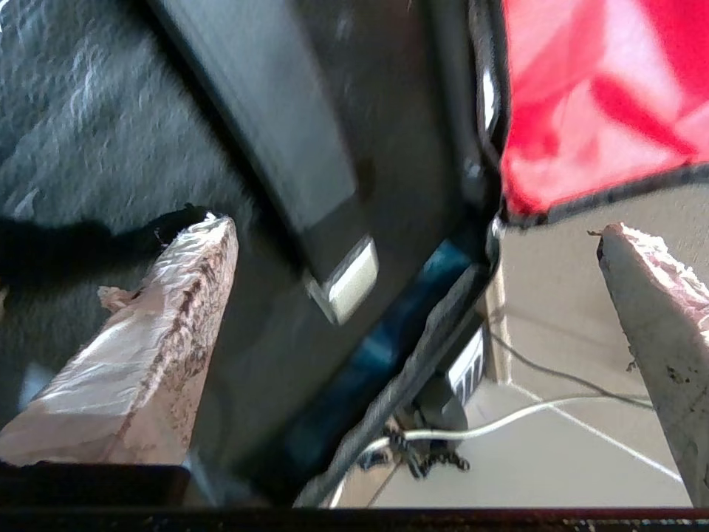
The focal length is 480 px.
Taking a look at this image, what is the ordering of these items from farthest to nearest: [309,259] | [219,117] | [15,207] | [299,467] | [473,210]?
[473,210]
[299,467]
[309,259]
[219,117]
[15,207]

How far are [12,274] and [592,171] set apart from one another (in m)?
0.258

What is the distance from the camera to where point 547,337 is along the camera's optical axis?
56.5 cm

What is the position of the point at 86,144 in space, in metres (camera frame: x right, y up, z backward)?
(-0.057, 0.026, -0.105)

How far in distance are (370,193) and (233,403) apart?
0.304 feet

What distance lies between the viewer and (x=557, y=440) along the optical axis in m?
0.683

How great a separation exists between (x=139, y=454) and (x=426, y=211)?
0.176m

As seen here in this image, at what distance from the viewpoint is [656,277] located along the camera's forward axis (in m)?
0.095

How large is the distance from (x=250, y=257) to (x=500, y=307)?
0.480 m

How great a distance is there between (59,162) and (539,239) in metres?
0.419

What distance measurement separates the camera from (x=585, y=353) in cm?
53.4

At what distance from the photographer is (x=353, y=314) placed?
8.23 inches

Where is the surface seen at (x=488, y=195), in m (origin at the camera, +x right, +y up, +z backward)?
(0.072, 0.037, -0.251)

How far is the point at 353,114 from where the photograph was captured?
162 mm

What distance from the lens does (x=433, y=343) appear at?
24.6cm

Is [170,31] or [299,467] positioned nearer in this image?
[170,31]

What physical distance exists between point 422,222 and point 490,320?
1.389 feet

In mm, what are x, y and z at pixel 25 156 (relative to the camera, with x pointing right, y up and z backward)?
(-65, 22, -98)

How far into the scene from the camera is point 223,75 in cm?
11.3

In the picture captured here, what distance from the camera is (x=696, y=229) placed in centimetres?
31.9

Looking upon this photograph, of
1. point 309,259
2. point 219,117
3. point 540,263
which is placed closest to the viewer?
point 219,117

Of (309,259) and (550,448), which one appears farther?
(550,448)

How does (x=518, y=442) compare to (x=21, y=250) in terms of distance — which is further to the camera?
(x=518, y=442)
